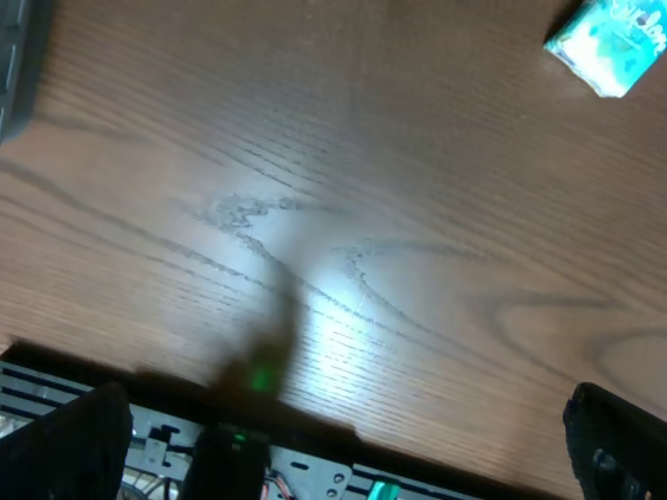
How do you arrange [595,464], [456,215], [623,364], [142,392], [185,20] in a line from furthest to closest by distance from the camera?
[142,392] → [623,364] → [456,215] → [185,20] → [595,464]

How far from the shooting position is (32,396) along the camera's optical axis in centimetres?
38.1

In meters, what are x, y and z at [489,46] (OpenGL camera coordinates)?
(0.097, 0.126, -0.275)

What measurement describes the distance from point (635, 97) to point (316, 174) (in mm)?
212

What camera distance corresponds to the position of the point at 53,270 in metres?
0.355

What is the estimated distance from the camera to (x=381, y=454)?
408 mm

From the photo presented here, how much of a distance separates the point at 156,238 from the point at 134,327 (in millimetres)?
85

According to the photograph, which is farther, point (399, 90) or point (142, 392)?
point (142, 392)

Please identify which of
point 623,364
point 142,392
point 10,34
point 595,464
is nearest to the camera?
point 595,464

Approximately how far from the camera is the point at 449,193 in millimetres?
312

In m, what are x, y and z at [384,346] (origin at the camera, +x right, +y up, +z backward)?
(0.041, -0.078, -0.363)

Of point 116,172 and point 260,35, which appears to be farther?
point 116,172

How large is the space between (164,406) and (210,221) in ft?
0.553

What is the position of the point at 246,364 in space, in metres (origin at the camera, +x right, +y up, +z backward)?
(-0.072, -0.096, -0.378)

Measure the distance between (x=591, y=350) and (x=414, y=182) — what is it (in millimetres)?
201

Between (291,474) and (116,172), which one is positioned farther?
(291,474)

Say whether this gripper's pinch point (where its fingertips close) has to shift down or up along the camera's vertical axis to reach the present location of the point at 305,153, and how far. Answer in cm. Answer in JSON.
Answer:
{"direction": "up", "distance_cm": 10.0}

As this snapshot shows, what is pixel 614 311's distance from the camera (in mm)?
338

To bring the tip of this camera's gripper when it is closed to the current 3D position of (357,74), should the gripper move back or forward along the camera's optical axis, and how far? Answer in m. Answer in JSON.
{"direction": "forward", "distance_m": 0.191}

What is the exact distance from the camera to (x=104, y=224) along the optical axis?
33.7cm

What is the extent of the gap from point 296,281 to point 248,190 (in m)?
0.077

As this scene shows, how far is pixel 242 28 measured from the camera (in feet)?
0.920

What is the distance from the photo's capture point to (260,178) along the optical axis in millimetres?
316

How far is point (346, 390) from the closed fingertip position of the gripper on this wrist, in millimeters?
300

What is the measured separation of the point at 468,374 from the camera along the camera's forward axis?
0.368 metres

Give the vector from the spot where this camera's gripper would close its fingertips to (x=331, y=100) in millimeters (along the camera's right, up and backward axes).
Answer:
(-3, 131, -198)

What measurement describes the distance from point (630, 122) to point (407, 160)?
0.477 feet
